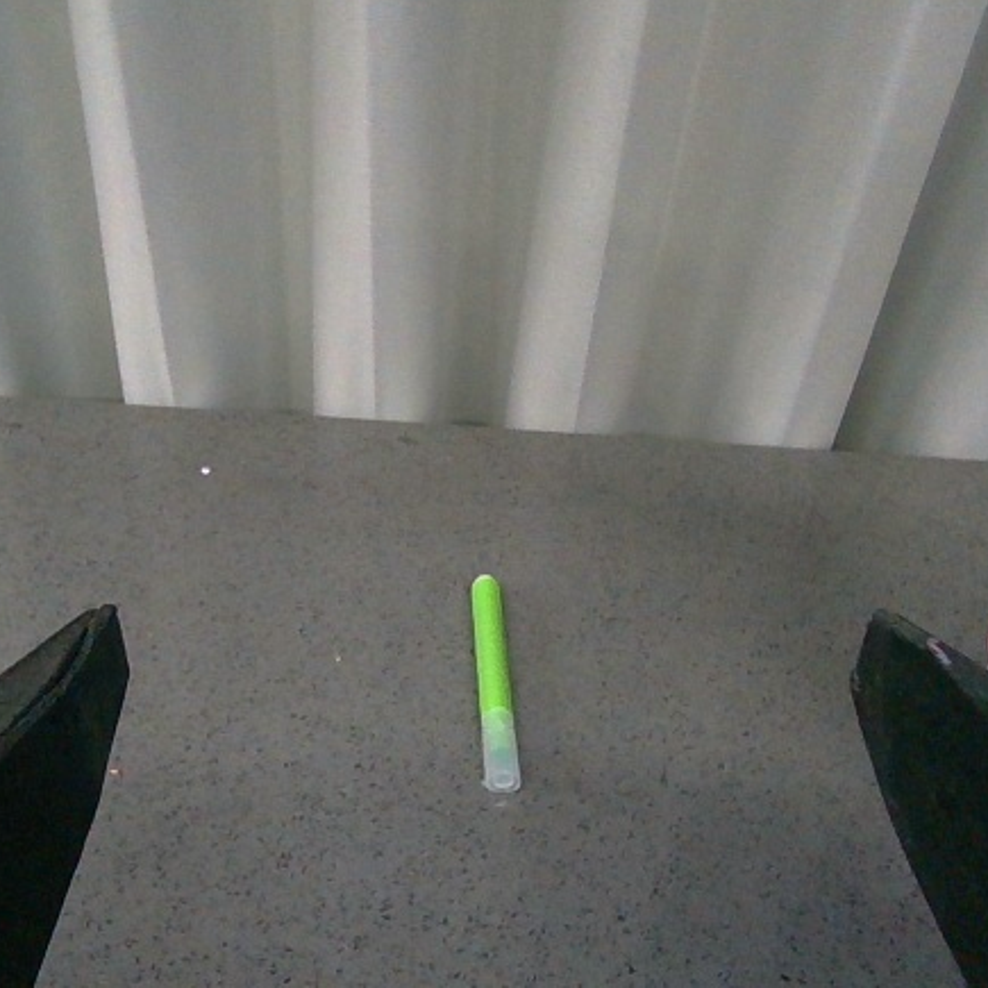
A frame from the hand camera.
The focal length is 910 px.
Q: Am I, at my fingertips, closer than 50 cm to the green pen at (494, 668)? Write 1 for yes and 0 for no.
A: 1
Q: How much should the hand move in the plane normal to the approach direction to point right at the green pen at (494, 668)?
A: right: 3.9 cm, down: 24.9 cm
